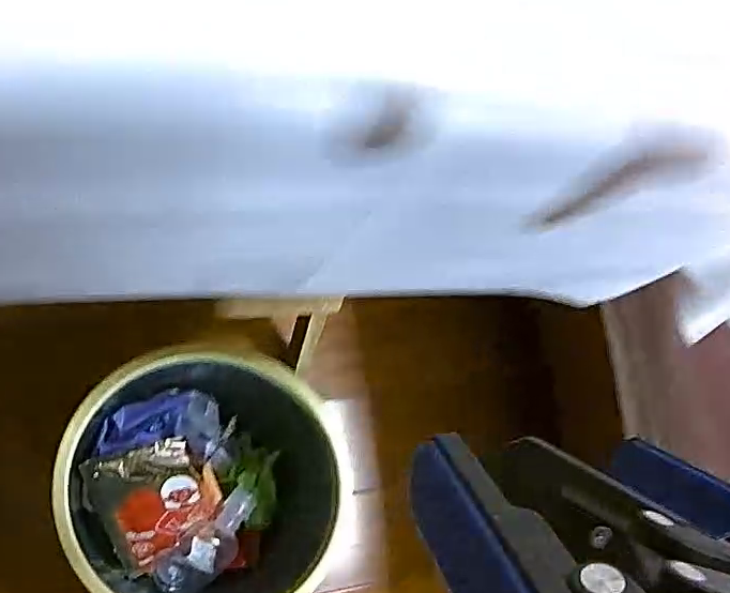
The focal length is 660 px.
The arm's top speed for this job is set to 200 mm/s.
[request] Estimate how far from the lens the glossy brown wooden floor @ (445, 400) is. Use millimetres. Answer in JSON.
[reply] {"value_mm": 886}
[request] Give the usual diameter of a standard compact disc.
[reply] About 12 centimetres
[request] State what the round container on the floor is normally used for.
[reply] It is normally used for holding rubbish until it is thrown out.
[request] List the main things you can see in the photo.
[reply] There is a bin with wrappers and other rubbish in it, a white-covered surface with blurry brown marks or items, a brown wooden floor, and a blue and black gripper.
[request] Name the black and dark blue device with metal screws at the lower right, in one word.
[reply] Gripper
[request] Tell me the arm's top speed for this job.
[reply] The arm's top speed is set to 200 mm/s.
